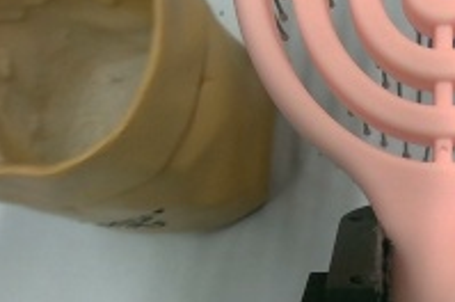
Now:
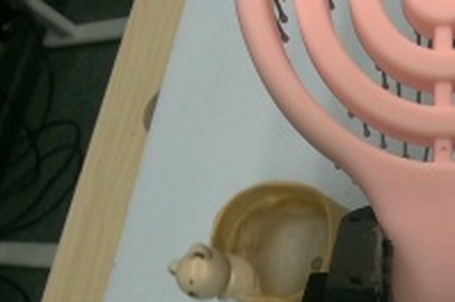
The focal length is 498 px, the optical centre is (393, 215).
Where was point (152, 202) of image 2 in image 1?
out of view
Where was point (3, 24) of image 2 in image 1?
out of view
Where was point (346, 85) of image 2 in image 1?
moved
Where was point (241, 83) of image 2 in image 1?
out of view
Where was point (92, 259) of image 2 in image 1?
out of view
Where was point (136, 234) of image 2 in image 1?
out of view
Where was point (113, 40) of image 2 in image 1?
out of view
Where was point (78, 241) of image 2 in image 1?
out of view
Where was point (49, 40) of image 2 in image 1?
out of view
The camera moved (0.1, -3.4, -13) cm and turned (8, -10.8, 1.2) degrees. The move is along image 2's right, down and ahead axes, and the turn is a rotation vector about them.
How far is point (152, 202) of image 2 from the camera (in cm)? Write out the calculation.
Same point in image 1: out of view, so can't triangulate
Depth by eye ≈ 40.1 cm
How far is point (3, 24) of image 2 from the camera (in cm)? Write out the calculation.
Same point in image 1: out of view, so can't triangulate
Depth by eye ≈ 180.3 cm
